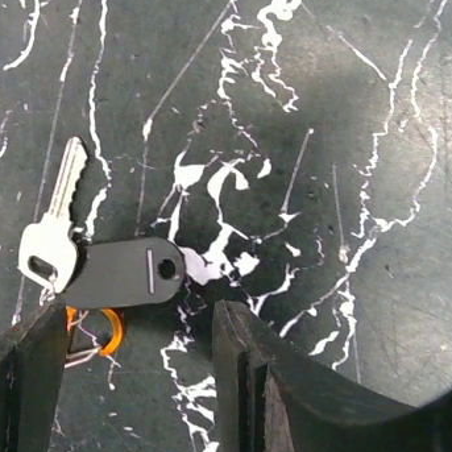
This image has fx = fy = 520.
> Suppose a hand passes sideways just in front of the lens, blocking the tiny orange S-shaped clip seen at [117, 326] earlier than the key seen at [48, 247]. From which side, right or left, did it enter?
Right.
> Want the key seen at [48, 247] farther from the image centre? Push it from which side, left or right?
Right.
